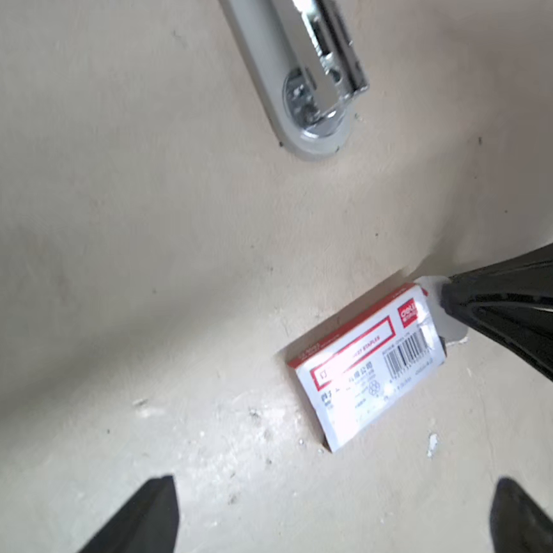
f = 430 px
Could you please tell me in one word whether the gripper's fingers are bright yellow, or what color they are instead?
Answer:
Black
Let's figure out how wide the box at [369, 368] is.
Answer:
0.043 meters
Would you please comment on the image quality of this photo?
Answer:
The photo is somewhat soft and low in resolution, with bright glare on part of the surface.
Tell me the distance between the camera and the box at [369, 368].
Answer:
0.191 meters
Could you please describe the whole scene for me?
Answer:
A small white and red box with printed text and a barcode lies on a pale, slightly marked surface, with a black pointed object reaching its end from the right. At the top, part of a grey and metallic stapler is visible. Dark, blurry gripper tips show at the bottom corners.
